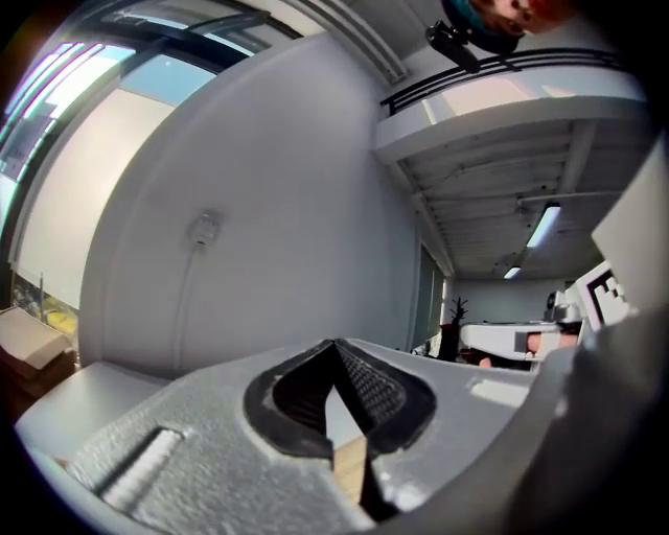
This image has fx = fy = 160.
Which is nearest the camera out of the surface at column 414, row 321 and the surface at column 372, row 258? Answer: The surface at column 372, row 258
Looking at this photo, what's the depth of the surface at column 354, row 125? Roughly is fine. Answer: 1.02 metres
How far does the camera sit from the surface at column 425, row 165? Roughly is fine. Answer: 1.39 metres
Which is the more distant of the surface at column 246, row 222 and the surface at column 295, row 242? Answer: The surface at column 295, row 242
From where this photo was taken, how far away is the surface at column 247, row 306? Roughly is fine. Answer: 0.53 metres
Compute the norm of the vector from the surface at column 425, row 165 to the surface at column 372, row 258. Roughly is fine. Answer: 1.29 metres
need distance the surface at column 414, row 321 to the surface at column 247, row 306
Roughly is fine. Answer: 1.75 metres
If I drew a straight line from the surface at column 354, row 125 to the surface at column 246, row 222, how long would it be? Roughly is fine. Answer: 1.19 metres
